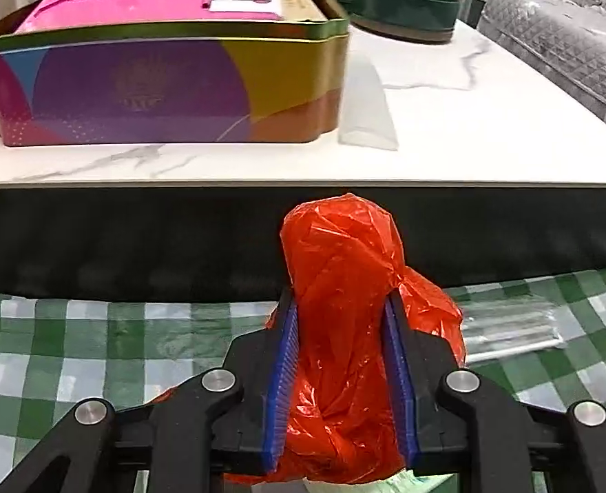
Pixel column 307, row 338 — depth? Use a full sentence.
Pixel column 307, row 338 has a depth from the camera of 11.3cm.
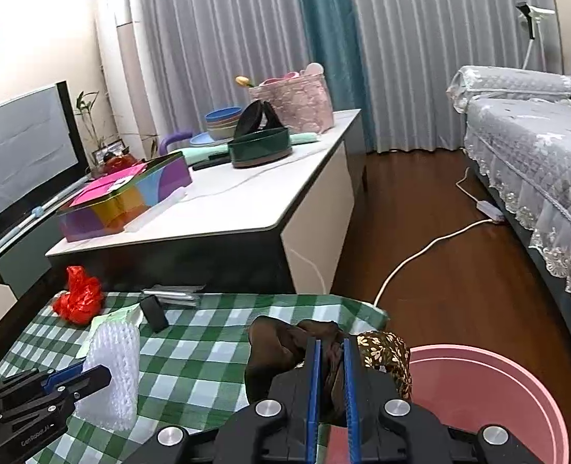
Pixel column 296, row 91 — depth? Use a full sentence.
Pixel column 296, row 91 has a depth from the camera of 83.0cm.
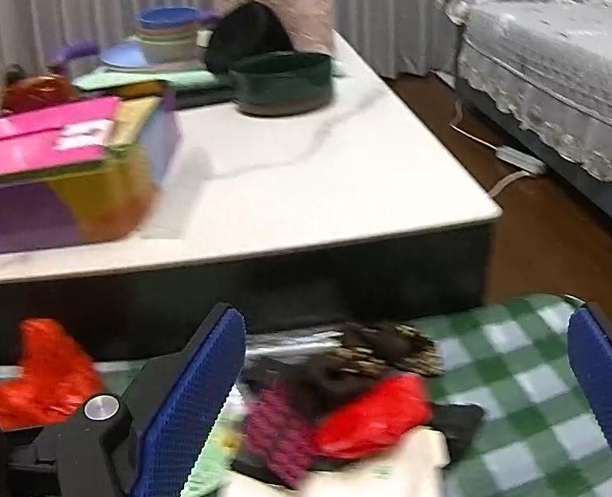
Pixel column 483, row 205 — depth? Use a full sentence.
Pixel column 483, row 205 has a depth from the camera of 39.0cm.
